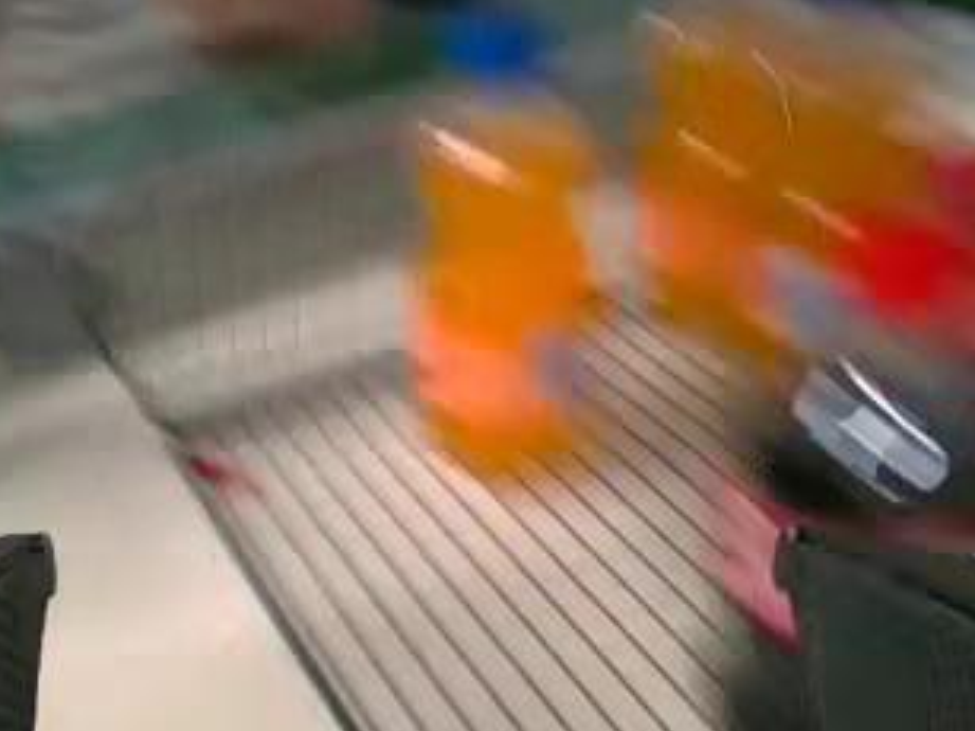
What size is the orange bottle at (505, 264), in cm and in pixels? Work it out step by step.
Physical span ≈ 15.2 cm
Endpoints: (500, 472), (513, 21)
Span in the image = sqrt((513 - 500)^2 + (472 - 21)^2) = 451 px
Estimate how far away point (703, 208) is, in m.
0.464
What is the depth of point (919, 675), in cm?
8.1
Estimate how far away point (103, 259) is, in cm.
52.9
